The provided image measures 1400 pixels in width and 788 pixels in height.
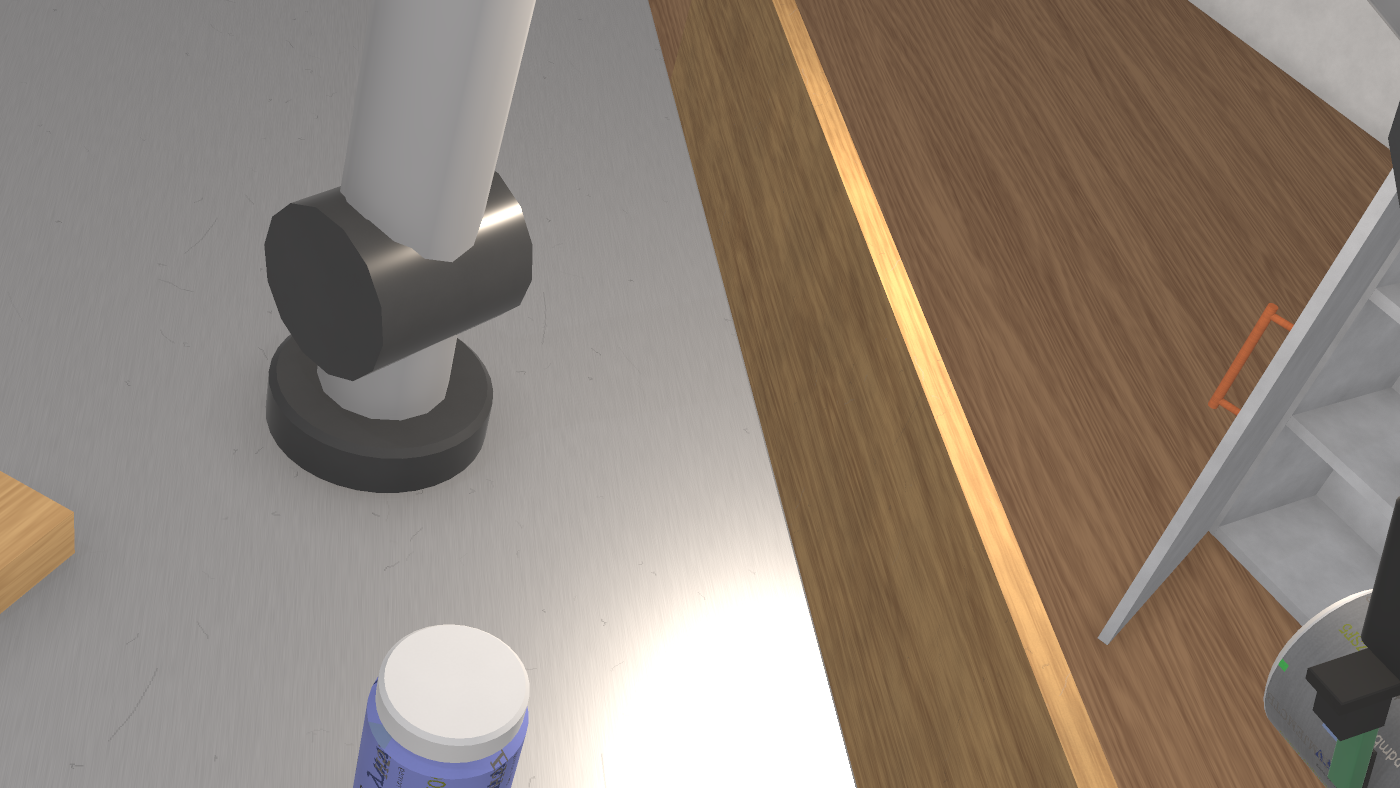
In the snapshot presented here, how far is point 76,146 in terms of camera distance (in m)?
1.04

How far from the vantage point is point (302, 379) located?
2.850ft

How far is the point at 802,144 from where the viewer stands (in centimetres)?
110.3

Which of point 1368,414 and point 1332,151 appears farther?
point 1332,151

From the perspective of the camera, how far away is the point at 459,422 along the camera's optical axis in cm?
87.4

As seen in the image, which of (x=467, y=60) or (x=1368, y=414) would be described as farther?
(x=1368, y=414)

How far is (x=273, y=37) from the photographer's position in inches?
47.38

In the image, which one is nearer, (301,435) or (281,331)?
(301,435)

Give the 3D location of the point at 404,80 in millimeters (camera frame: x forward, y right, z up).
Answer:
(720, -139, 147)

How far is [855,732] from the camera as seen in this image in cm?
92.1

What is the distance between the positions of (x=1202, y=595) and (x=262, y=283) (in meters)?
1.36

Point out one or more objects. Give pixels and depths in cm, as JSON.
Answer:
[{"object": "jar", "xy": [445, 713], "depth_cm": 59.3}]

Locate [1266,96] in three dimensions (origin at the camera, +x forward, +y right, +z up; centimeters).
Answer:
(315.4, 116.5, 61.2)

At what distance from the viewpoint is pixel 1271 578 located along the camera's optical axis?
1.96 meters

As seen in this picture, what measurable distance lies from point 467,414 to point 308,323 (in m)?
0.11

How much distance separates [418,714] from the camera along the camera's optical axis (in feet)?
1.93

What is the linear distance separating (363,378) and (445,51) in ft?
0.70

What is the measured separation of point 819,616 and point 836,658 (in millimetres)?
41
